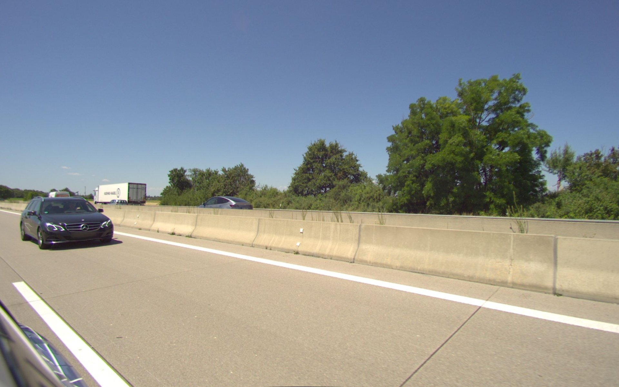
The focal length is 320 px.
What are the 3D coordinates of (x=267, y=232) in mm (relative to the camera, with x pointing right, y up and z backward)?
(-1058, -1097, -9194)

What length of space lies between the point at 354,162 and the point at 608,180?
27641 millimetres

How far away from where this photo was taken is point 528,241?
5116 millimetres

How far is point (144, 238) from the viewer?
38.0ft

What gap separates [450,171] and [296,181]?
2342 cm

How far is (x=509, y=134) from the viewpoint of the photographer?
26610 mm

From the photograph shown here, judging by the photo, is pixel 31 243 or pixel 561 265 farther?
pixel 31 243

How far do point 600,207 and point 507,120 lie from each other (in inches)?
342

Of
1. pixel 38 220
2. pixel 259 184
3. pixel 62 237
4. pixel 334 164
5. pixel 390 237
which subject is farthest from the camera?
pixel 259 184

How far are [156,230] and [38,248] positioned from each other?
13.9 ft

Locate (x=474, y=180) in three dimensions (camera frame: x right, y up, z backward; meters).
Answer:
(14.20, 0.97, -26.98)

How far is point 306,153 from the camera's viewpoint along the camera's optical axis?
165 feet

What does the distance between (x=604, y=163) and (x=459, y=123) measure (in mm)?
11798

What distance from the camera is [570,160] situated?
30669mm

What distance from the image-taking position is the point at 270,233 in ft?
29.9

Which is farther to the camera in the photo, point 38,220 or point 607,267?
point 38,220

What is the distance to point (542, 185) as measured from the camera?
3050 cm

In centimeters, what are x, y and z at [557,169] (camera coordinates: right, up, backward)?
(2452, 221, -3121)

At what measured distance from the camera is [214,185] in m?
58.3

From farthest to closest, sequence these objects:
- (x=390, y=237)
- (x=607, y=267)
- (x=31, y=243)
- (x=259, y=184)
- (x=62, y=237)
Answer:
(x=259, y=184)
(x=62, y=237)
(x=31, y=243)
(x=390, y=237)
(x=607, y=267)

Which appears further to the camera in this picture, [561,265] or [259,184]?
[259,184]

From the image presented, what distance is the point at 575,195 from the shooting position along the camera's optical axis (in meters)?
25.5

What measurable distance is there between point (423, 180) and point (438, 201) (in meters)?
3.57
